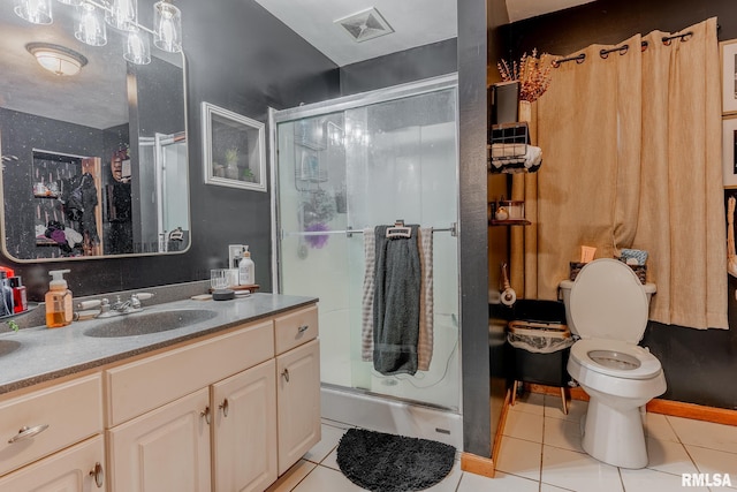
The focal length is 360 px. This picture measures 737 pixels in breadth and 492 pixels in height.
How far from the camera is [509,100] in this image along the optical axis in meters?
1.78

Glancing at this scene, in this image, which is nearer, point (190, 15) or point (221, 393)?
point (221, 393)

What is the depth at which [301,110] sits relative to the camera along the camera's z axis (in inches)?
89.7

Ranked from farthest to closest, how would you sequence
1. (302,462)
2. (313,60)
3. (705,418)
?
1. (313,60)
2. (705,418)
3. (302,462)

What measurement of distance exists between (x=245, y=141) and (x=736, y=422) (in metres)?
3.25

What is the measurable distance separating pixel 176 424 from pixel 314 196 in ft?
5.19

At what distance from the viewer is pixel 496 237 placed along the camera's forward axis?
2000 mm

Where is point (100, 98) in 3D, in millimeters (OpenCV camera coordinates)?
(-1071, -589, 1443)

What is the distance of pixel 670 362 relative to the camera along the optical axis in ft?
7.25

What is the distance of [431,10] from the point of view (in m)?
2.30

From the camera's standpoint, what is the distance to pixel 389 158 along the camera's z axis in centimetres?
228

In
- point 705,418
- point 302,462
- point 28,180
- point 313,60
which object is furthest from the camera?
point 313,60

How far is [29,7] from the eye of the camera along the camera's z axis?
1240mm

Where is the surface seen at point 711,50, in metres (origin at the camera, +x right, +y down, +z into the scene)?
(1.89, -1.08, 1.99)

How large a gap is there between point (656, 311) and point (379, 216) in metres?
1.74

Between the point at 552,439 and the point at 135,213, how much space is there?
2.37m

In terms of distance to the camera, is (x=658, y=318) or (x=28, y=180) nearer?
(x=28, y=180)

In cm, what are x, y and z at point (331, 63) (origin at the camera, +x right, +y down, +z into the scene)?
(-30, -147, 292)

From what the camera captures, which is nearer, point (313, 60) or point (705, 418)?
point (705, 418)

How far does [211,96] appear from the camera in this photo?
6.26 feet

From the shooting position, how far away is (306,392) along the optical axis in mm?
1688

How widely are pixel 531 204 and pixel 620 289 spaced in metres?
0.72

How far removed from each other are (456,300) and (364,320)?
0.54 metres
